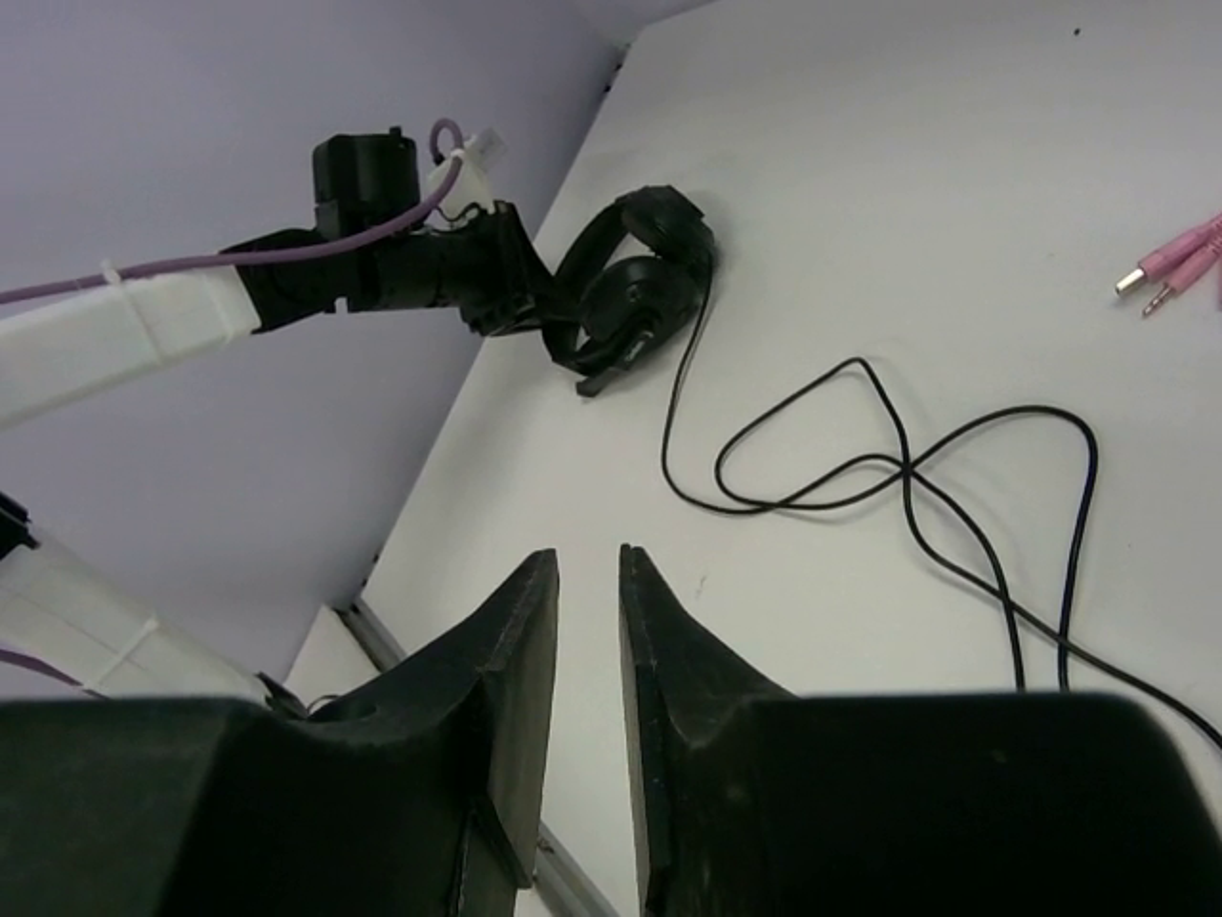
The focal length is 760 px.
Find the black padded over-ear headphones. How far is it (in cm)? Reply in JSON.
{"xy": [634, 300], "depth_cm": 54.5}
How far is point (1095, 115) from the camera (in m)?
0.39
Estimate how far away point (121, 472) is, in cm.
72.0
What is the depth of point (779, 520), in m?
0.45
